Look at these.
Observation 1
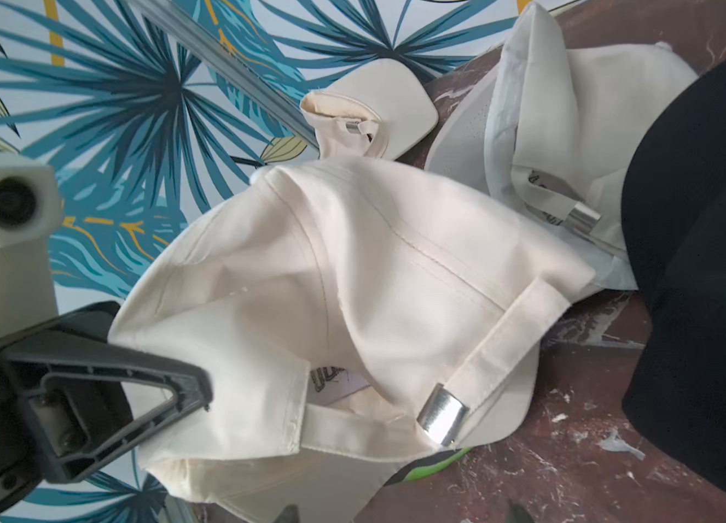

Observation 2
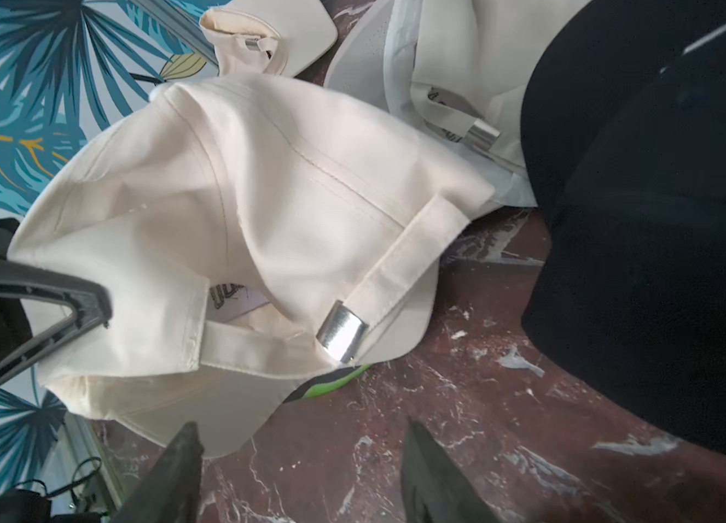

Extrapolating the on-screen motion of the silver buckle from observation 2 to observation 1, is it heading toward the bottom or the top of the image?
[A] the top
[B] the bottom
B
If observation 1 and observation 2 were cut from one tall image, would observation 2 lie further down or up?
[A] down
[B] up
A
